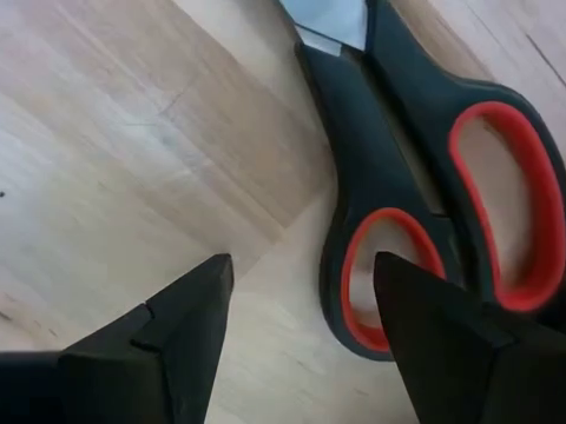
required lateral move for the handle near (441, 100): right
